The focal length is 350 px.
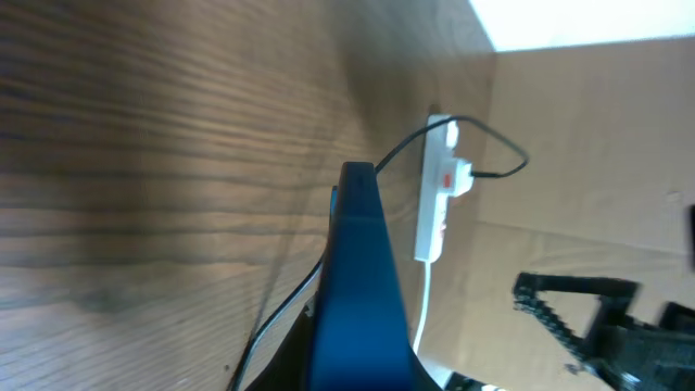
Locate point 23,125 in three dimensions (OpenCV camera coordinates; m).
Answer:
(-0.116, -0.025, 0.124)

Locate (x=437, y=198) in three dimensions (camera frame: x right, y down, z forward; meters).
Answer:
(0.118, 0.003, 0.483)

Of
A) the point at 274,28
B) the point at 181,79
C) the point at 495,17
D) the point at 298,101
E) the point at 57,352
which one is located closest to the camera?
the point at 57,352

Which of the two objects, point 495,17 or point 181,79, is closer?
point 181,79

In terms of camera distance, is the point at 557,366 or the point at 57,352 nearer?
the point at 57,352

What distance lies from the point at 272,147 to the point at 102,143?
0.102 meters

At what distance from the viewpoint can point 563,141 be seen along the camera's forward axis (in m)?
0.767

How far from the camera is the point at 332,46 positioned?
0.904 ft

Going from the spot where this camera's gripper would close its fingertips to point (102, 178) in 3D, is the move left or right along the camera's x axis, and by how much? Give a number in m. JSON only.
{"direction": "left", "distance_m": 0.104}

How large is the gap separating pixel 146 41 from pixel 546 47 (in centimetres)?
85.3

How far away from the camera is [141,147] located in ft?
0.524

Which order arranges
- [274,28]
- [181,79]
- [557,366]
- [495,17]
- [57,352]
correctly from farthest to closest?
[557,366]
[495,17]
[274,28]
[181,79]
[57,352]

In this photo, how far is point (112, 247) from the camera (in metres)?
0.155

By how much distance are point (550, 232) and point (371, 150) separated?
62.4 centimetres

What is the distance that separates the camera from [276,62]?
0.226 m

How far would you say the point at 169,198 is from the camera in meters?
0.175

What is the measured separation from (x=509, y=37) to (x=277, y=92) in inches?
27.28

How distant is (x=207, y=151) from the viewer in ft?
0.626

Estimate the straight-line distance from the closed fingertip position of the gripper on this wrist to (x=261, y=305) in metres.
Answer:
0.166

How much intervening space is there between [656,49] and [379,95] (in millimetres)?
668

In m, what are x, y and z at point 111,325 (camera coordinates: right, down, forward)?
(-0.108, 0.059, 0.158)

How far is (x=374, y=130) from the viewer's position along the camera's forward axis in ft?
1.162

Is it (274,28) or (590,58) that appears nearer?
(274,28)

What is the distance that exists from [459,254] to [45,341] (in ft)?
2.428

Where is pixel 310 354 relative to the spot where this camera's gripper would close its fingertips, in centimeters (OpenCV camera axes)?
(-0.6, -0.7, -3.6)

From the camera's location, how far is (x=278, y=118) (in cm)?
23.5

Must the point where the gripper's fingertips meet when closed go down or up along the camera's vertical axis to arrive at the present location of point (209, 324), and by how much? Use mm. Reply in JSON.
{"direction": "down", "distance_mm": 42}
